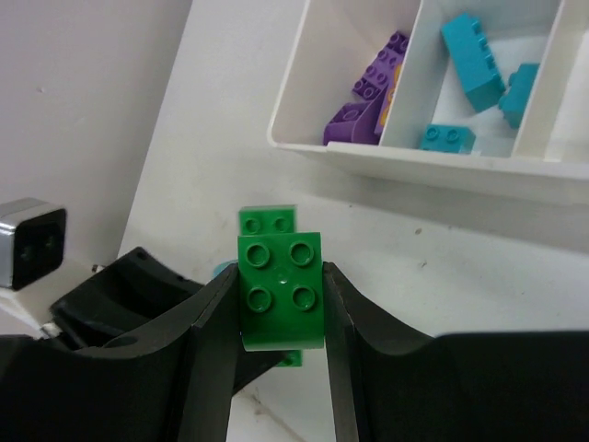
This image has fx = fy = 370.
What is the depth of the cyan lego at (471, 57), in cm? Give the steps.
Real span ≈ 6.8 cm
Edge pixels: (456, 17), (491, 106)
Span in pixels = √((491 − 456)² + (106 − 17)²) = 96 px
Depth = focal length × real span ÷ span in pixels = 370 × 6.8 ÷ 96 = 26.2 cm
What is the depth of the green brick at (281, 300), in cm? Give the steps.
Real span ≈ 4.3 cm
Edge pixels: (279, 234), (283, 349)
Span in pixels = √((283 − 279)² + (349 − 234)²) = 115 px
Depth = focal length × real span ÷ span in pixels = 370 × 4.3 ÷ 115 = 13.8 cm
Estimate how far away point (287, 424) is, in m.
0.334
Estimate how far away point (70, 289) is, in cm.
20.5
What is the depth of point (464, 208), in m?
0.267
